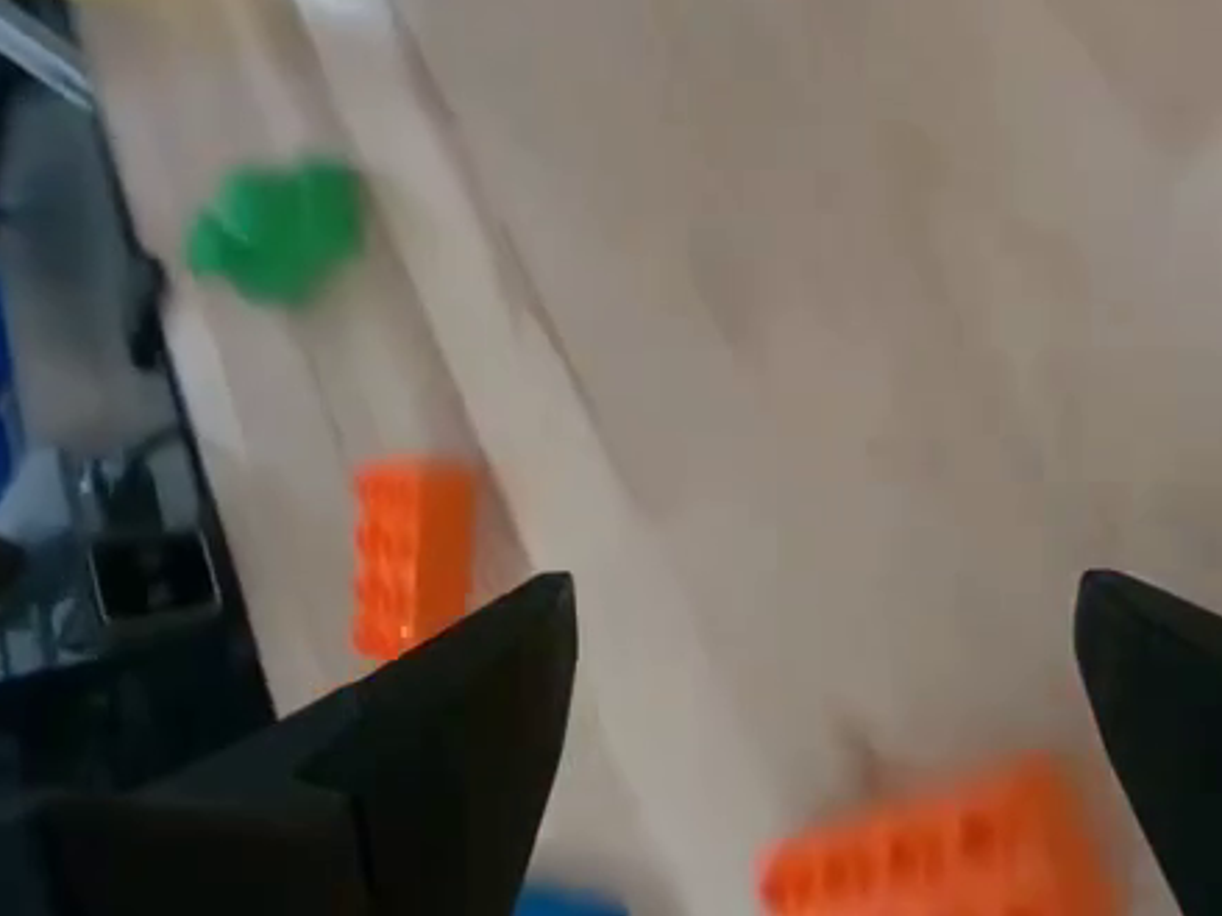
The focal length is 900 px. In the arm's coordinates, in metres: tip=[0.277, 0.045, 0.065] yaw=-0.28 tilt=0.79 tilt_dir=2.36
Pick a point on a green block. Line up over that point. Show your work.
Green block: at (279, 229)
Where the gripper would land: (1050, 558)
Error right in the image ≈ -0.248 m
Error up in the image ≈ 0.092 m
Image right, in the arm's axes = (cos(yaw), sin(yaw)) = (cos(-0.28), sin(-0.28)) = (0.961, -0.276)
Image up, in the arm's axes = (-sin(yaw), cos(yaw)) = (0.276, 0.961)
Move = error right × image right + error up × image up = -0.248 × (0.961, -0.276) + 0.092 × (0.276, 0.961) = (-0.213, 0.157) m
New position = tip + move = (0.277, 0.045) + (-0.213, 0.157) = (0.064, 0.202) m
Distance to move = √((-0.213)² + 0.157²) = 0.265 m
Lined up to begin with (within 0.02 m)? 0.265 ≥ 0.02, so no
